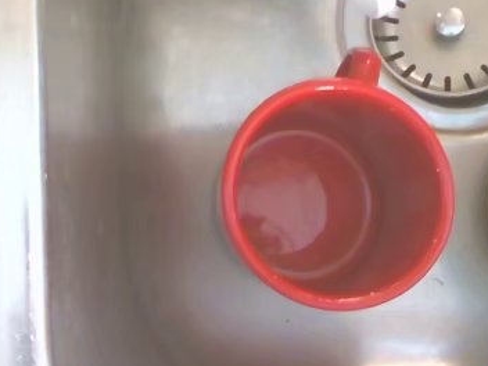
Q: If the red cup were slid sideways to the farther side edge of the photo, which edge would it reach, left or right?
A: left
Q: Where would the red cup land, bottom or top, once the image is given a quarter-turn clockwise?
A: bottom
